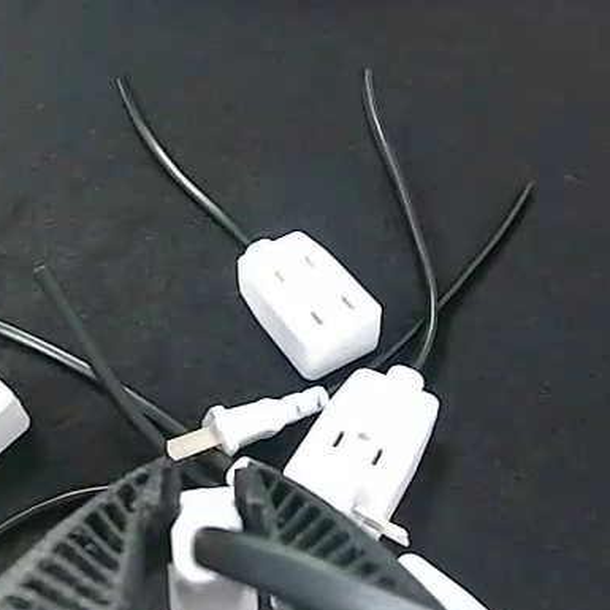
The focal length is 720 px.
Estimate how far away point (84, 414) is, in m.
0.233
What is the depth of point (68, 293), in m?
0.261
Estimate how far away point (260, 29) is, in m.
0.343
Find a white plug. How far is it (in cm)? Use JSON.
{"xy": [314, 309], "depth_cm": 22.8}
